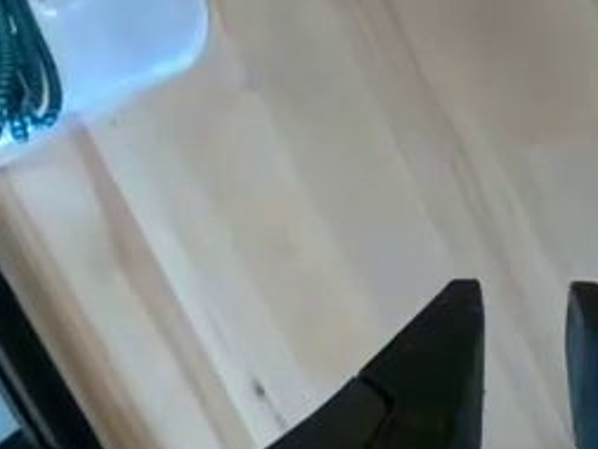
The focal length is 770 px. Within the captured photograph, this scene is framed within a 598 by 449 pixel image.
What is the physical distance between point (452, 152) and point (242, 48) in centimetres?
9.4

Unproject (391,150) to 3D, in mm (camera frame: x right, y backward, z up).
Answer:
(35, -291, 28)

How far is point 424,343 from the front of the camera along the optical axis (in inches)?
3.28

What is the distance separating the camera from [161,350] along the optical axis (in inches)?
15.19

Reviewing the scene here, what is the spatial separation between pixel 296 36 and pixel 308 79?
1.7 cm

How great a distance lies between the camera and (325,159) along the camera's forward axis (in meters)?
0.31

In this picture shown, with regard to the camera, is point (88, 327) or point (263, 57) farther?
point (88, 327)

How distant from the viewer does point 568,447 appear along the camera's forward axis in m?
0.29

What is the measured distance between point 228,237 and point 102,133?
2.88 inches

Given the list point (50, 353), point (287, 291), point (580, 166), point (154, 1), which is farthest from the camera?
point (50, 353)

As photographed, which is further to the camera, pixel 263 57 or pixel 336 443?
pixel 263 57

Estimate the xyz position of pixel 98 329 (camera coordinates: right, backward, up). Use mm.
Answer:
(-95, -402, -51)

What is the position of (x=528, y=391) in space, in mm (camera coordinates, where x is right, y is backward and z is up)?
(90, -295, -66)

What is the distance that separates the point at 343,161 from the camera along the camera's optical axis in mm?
303

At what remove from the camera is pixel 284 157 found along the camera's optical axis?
0.32 meters

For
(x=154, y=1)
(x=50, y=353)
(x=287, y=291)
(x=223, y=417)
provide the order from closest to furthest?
1. (x=154, y=1)
2. (x=287, y=291)
3. (x=223, y=417)
4. (x=50, y=353)

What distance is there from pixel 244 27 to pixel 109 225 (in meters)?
0.12

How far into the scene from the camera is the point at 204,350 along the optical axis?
37.2cm

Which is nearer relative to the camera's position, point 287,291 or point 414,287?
point 414,287

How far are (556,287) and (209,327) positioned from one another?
0.16m

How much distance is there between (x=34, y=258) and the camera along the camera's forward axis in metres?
0.41

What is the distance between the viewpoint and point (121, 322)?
39.3cm

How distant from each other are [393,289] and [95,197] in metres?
0.15
